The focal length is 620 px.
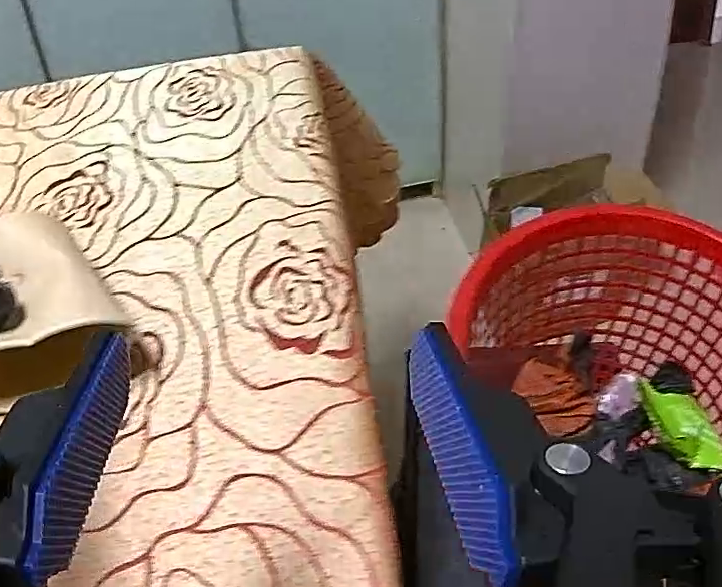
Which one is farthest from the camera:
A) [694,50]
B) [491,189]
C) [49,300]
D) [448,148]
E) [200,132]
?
[694,50]

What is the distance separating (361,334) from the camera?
0.917 ft

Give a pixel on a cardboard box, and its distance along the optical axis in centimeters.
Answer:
(546, 191), 104.7 centimeters

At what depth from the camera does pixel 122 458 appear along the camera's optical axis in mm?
234

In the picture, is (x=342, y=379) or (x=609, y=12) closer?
(x=342, y=379)

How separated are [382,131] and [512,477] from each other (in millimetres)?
1192

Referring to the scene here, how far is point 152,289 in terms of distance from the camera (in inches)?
11.74

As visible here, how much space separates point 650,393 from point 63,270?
29.5 cm

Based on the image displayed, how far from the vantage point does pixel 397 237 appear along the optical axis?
4.312ft

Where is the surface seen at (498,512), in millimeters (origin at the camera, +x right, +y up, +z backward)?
(19, -29, -78)

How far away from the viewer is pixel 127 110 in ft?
1.407

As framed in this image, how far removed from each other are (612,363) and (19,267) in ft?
1.180

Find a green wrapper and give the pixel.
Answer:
[681,422]

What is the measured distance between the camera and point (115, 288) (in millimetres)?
299

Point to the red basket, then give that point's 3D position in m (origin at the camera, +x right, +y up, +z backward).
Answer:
(626,221), at (0.155, 0.036, -0.333)

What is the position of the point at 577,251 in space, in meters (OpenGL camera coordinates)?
(0.126, 0.020, -0.344)

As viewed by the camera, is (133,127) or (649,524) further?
(133,127)

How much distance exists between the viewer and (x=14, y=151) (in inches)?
15.77

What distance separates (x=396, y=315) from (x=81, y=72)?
732 mm

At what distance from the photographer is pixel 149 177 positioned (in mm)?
365
